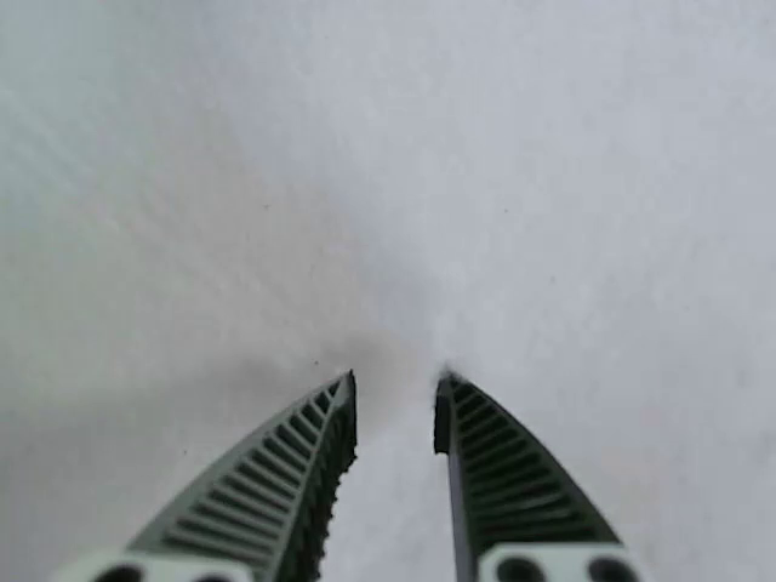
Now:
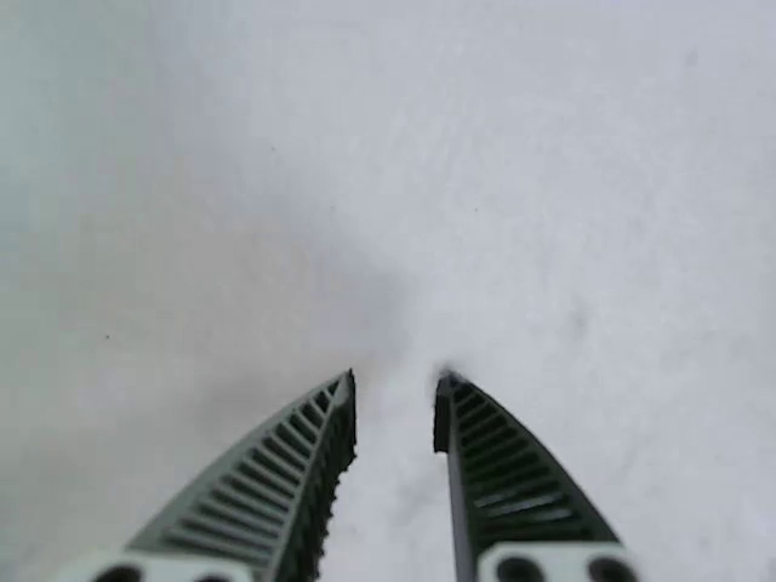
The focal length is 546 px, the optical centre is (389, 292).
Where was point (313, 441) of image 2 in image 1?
on the gripper
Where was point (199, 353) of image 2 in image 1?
[391, 376]
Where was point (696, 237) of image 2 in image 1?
out of view
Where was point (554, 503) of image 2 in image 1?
on the gripper
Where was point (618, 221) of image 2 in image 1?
out of view
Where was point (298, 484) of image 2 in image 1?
on the gripper
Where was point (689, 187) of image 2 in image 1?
out of view
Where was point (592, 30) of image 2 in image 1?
out of view
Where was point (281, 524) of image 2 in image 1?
on the gripper
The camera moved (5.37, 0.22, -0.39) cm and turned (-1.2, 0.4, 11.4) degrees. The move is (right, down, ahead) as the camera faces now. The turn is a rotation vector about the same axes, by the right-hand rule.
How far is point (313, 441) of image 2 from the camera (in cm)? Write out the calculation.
In image 1: it moves with the camera, so can't triangulate
Estimated depth ≈ 10.9 cm
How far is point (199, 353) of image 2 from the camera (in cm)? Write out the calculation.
In image 1: (391, 376)
Lens distortion: small
Corrected for the turn = (391, 376) rotated by (1.2, -0.4, -11.4) degrees = (403, 363)
Shift in x = 403 - 199 = 204 px
Pixels from centre = 403 - 389 = 14 px
Depth = (focal length × move right - pixels from centre × move ahead) / shift = (546 × 5.37 - 14 × (-0.39)) / 204 = (2932.02 - (-5.46)) / 204 = 2937.48 / 204 = 14.4 cm
